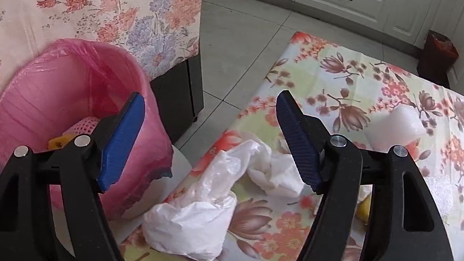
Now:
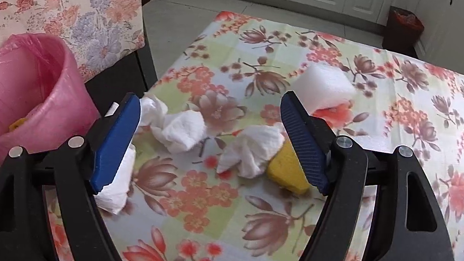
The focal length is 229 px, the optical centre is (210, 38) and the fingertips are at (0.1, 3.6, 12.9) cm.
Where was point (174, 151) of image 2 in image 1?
[274, 194]
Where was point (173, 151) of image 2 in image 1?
[273, 194]
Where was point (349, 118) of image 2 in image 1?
[416, 156]
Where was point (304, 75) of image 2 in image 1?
[388, 113]
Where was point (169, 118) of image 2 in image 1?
[277, 163]
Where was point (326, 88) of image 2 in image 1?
[410, 130]
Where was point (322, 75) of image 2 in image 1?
[408, 117]
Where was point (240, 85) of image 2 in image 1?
[328, 120]
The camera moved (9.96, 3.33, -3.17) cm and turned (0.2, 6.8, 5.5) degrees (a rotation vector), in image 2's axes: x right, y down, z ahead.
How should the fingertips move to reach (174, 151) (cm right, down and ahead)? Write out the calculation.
Same point in image 1: (274, 194)
Lens distortion: too large to triangulate
Depth ≈ 22.9 cm
Right of the camera ≈ -4.0 cm
Down from the camera ≈ 12.5 cm
Offset = (right, down, depth) − fingertips = (-4.0, 12.5, 22.9) − (0.1, 3.6, 12.9) = (-4.1, 8.9, 10.0) cm
Between the fingers? no
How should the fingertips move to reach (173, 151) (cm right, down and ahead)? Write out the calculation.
Same point in image 1: (273, 194)
Lens distortion: too large to triangulate
Depth ≈ 23.0 cm
Right of the camera ≈ -4.1 cm
Down from the camera ≈ 12.5 cm
Offset = (right, down, depth) − fingertips = (-4.1, 12.5, 23.0) − (0.1, 3.6, 12.9) = (-4.2, 8.9, 10.1) cm
Between the fingers? no
